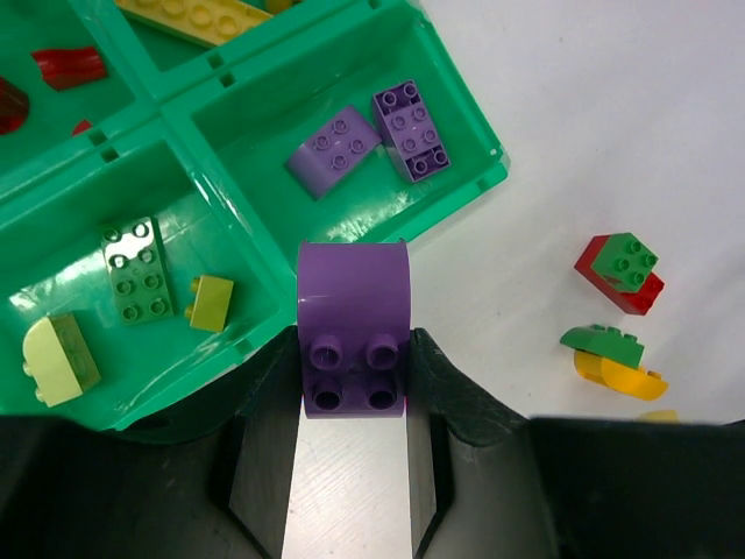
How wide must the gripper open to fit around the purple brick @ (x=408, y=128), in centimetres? 3.5 cm
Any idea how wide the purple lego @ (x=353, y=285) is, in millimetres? 30 mm
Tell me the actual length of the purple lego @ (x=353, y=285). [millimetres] 54 mm
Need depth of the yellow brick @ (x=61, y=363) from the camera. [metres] 0.250 m
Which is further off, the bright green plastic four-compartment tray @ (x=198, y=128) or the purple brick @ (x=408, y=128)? the purple brick
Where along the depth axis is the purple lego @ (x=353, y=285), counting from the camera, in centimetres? 12.4 cm
